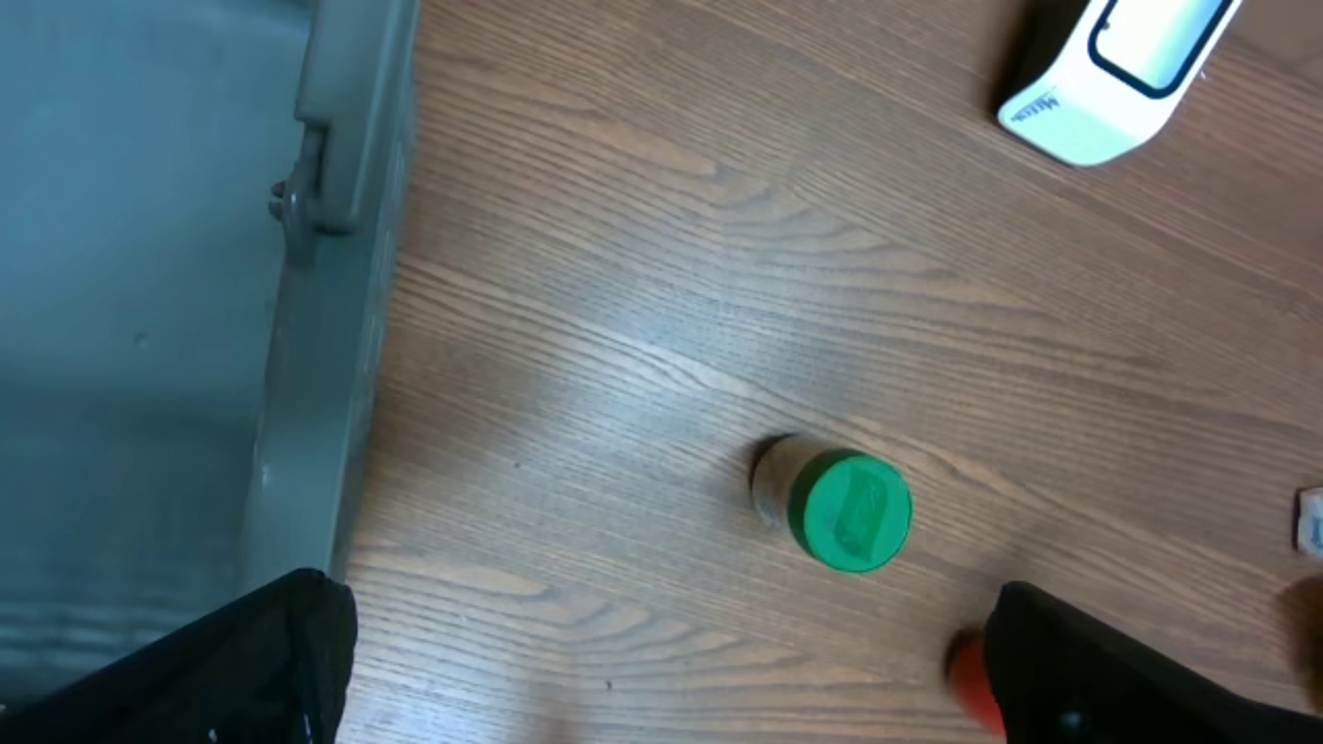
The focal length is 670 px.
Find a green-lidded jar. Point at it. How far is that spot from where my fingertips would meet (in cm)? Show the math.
Where the fingertips would meet: pixel (658, 611), depth ≈ 9.5 cm
Green-lidded jar: pixel (829, 492), depth ≈ 36.0 cm
Forward = object depth - fingertip depth = 36.0 - 9.5 = 26.5 cm
Right of the fingertips ≈ 8.9 cm
Down from the fingertips ≈ 3.0 cm
Straight-line distance = √(forward² + right² + down²) = √(26.5² + 8.9² + 3.0²) = 28.1 cm
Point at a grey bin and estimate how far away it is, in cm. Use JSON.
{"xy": [195, 311], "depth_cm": 35.9}
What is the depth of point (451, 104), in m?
0.390
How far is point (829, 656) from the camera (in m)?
0.460
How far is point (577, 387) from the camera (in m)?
0.413
